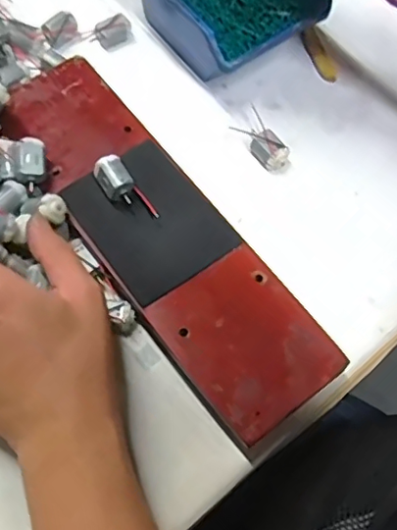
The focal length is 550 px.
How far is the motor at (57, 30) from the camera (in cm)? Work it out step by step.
Endpoints: (45, 39), (75, 19)
True size ≈ 2.8 cm
Apparent size = sqrt((75 - 45)^2 + (39 - 19)^2) = 36 px
Depth = focal length * true size / apparent size = 550 * 2.8 / 36 = 42.8 cm
